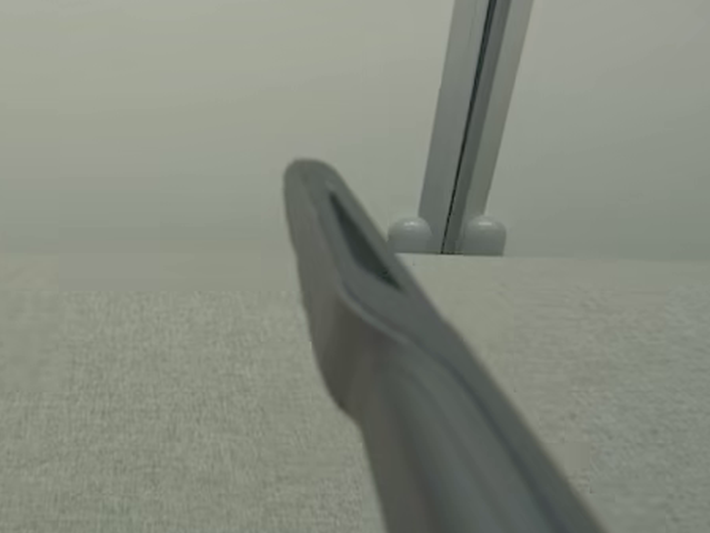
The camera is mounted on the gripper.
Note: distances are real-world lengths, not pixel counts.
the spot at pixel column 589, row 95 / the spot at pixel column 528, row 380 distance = 17.5 in
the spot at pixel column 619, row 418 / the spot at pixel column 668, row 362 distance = 2.3 in
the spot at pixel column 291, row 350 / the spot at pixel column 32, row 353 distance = 4.5 in
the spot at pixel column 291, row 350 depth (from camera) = 14.0 in
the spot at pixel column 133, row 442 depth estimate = 11.5 in
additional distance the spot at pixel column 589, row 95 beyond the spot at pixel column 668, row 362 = 13.6 in
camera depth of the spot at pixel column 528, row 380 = 14.3 in
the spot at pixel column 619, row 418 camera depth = 13.8 in
